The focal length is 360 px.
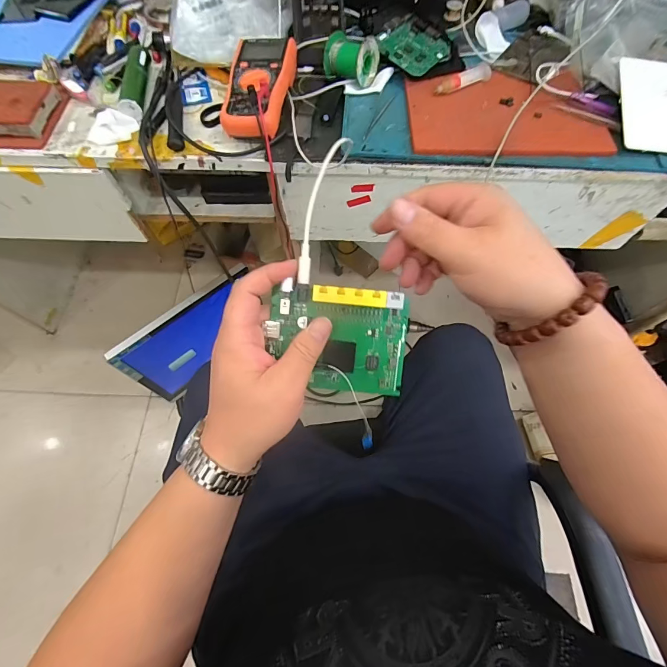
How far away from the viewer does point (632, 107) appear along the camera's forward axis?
52.1cm

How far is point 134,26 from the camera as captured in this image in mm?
646

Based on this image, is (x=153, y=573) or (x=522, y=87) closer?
(x=153, y=573)

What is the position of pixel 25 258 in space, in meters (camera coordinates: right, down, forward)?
(-0.976, -0.239, 1.144)

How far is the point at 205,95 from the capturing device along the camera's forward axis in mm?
594

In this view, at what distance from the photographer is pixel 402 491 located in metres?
0.476

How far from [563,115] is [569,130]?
0.090ft

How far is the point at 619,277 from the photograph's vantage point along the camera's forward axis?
107.0 centimetres

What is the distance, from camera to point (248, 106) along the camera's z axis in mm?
505

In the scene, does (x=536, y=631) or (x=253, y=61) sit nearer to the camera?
(x=536, y=631)

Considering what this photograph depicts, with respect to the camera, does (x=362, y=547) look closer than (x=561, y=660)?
No

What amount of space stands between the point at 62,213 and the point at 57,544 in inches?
45.19

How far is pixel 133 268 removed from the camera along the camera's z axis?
52.43 inches

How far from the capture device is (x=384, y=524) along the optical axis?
0.446 meters

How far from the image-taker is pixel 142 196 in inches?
27.03

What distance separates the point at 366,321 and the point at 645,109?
0.579 m

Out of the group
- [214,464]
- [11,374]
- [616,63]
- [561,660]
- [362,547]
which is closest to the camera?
[561,660]

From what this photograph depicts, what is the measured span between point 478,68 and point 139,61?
543 millimetres

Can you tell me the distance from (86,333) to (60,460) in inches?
17.61

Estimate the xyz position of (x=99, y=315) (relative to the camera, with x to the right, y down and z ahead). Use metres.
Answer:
(-0.850, -0.066, 1.311)

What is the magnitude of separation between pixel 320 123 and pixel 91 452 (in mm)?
1337

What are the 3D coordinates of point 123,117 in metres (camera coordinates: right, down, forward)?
(-0.321, -0.331, 0.552)

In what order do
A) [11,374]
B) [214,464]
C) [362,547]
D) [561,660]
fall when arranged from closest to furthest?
[561,660] → [214,464] → [362,547] → [11,374]
